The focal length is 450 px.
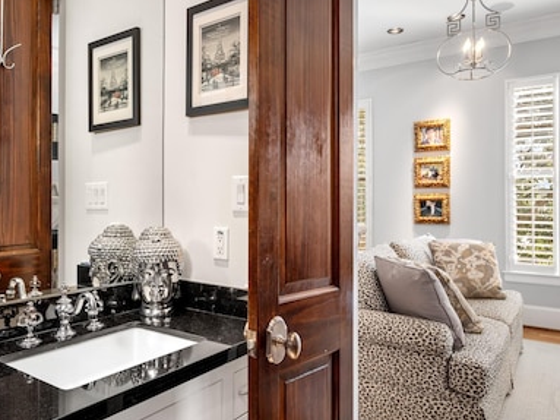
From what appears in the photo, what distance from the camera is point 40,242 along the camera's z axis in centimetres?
146

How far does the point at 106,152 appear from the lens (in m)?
1.71

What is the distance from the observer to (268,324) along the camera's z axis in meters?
0.96

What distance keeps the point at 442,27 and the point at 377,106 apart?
46.3 inches

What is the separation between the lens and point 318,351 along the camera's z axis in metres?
1.17

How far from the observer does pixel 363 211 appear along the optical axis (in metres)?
5.61

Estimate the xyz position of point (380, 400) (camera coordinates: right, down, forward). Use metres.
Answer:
(0.55, 1.03, 2.44)

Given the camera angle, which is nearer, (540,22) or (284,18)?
(284,18)

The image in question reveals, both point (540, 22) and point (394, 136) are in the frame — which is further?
point (394, 136)

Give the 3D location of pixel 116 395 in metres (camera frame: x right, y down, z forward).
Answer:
(-0.35, 0.39, 0.94)

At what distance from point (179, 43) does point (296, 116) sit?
2.97ft

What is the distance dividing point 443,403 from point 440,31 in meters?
3.90

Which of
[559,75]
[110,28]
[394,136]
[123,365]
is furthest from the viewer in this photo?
[394,136]

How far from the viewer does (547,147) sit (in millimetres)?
4447

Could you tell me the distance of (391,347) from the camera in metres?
2.38

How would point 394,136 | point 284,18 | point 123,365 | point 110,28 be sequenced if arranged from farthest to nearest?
point 394,136 > point 110,28 > point 123,365 > point 284,18

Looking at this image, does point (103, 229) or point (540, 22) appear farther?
point (540, 22)

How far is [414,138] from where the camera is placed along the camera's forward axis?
5.24 m

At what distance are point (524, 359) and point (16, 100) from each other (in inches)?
154

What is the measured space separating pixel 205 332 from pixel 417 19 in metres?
4.11

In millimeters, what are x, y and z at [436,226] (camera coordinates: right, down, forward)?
(1780, 181, 5127)

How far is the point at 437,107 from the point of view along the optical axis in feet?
16.7

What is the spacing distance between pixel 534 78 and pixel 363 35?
1.78 meters
